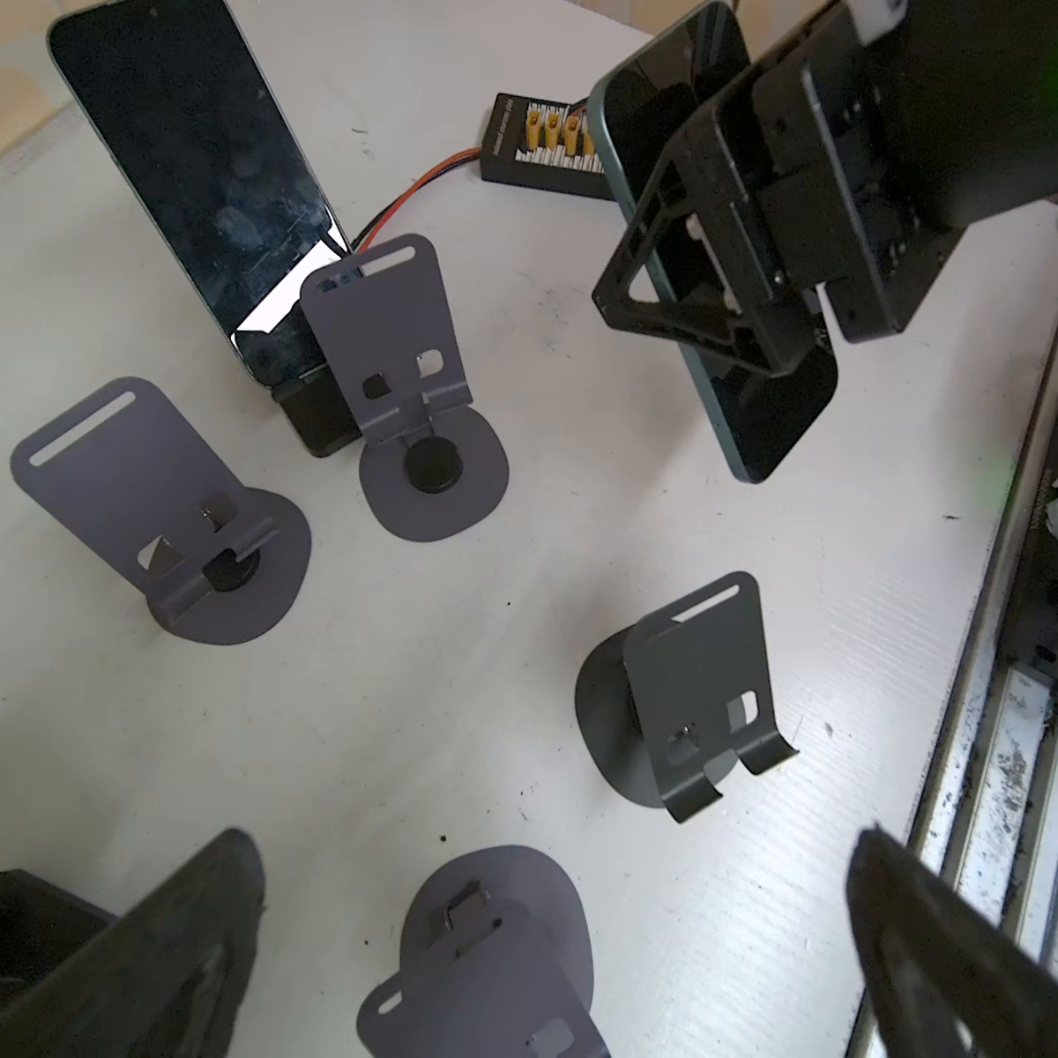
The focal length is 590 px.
[request] What length does the grey phone stand at [209, 541] have?
[reply] about 5.0 in
[request] Measure how far the black holder at [491, 989] and the black phone at [156, 63] are from each other.
[reply] about 13.7 in
[request] How far back from the lens is the black holder at [491, 989]?
[reply] about 7.2 in
[request] How far away from the viewer does the black phone at [156, 63] sit?
[reply] about 9.5 in
